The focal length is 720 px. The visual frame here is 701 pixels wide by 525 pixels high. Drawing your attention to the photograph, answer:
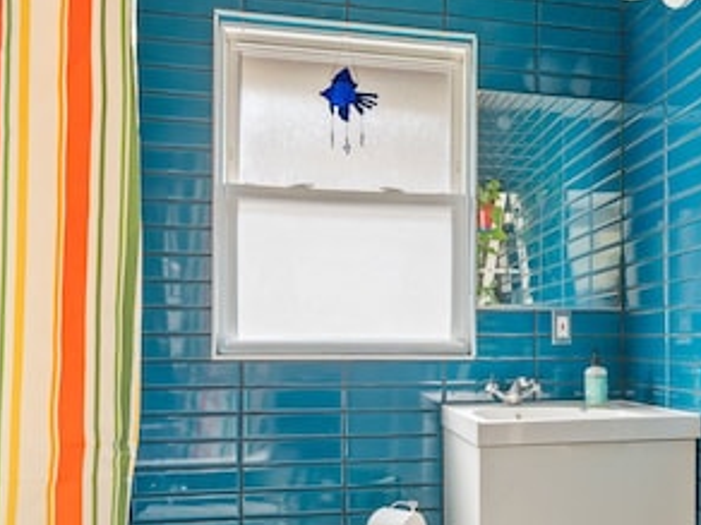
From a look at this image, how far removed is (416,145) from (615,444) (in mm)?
1189

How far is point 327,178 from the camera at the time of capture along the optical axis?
94.6 inches

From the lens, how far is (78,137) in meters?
0.81

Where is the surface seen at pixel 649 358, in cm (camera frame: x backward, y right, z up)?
(-212, 93, -30)

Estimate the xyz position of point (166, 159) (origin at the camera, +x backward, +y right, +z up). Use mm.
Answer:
(-2292, -515, 289)

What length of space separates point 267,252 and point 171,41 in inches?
26.1

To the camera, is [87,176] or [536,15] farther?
[536,15]

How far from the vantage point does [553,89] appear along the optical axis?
7.86 ft

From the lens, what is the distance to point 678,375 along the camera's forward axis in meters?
1.92

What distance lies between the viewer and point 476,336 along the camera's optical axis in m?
2.27

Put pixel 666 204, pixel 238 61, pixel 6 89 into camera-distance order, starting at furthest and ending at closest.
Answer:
pixel 238 61 > pixel 666 204 > pixel 6 89

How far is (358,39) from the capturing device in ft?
7.87

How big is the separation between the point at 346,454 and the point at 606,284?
3.35ft

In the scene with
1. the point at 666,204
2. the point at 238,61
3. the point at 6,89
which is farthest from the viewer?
the point at 238,61

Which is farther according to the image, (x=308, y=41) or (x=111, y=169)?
(x=308, y=41)

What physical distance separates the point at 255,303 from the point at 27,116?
61.4 inches

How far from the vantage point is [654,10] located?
2.22 meters

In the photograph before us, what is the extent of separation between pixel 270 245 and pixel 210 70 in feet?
1.77

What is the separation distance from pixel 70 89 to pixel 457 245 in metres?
1.70

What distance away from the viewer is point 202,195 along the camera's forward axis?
7.52 feet

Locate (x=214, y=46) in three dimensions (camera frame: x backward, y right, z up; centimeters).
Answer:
(-235, -38, 63)

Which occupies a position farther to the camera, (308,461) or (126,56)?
(308,461)

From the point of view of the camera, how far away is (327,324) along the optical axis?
2.33 metres
